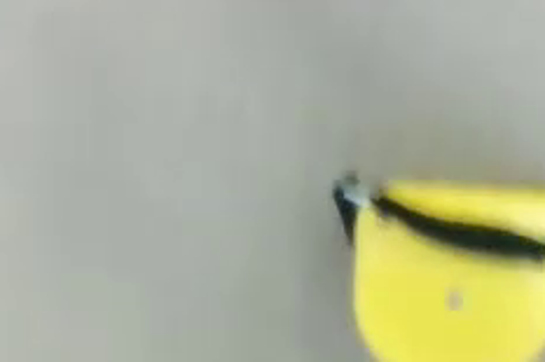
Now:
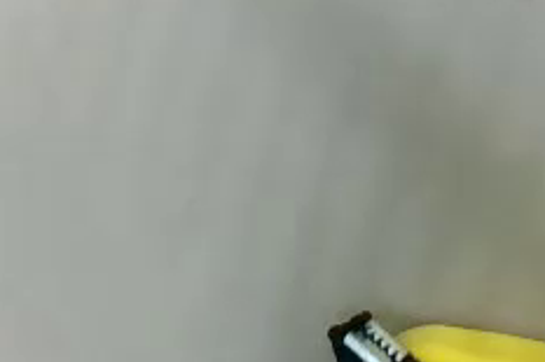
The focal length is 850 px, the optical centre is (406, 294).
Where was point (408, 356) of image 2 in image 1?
[381, 196]
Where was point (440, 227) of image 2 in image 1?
[388, 118]
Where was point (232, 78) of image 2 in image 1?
[250, 46]
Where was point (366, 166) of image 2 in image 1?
[338, 88]
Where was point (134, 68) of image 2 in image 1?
[187, 48]
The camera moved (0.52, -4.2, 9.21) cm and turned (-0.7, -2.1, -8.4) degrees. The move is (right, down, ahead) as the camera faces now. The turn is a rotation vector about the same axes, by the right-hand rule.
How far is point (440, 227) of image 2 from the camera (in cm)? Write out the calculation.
Match in image 1: (388, 118)
Lens distortion: small
Corrected for the turn = (388, 118) rotated by (0.7, 2.1, 8.4) degrees = (446, 109)
Shift in y = 109 - 227 = -118 px
Pixels from centre = 109 - 294 = -185 px
Depth = (focal length · move down - pixels from centre · move ahead) / shift = (850 · (-4.2) - (-185) · 9.21) / (-118) = (-3570 - (-1703.85)) / (-118) = -1866.15 / (-118) = 15.8 cm
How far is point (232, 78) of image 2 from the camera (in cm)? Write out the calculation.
Match in image 1: (250, 46)
Lens distortion: too large to triangulate
Estimated depth ≈ 14.6 cm
